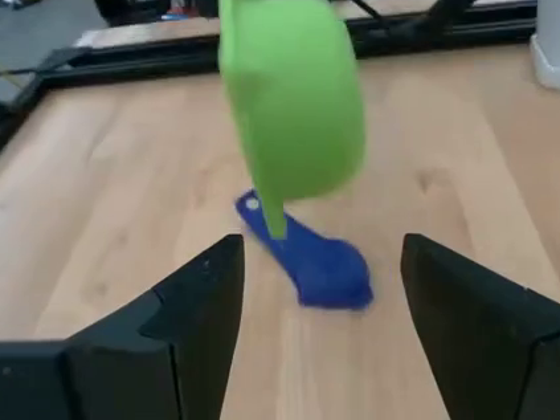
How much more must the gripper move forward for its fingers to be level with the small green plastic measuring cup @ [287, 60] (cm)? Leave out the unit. 0.9
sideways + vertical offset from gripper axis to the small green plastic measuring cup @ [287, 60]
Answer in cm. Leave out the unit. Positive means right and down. -1.0, -4.9
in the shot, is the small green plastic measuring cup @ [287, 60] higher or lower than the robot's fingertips higher
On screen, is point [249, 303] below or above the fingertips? below
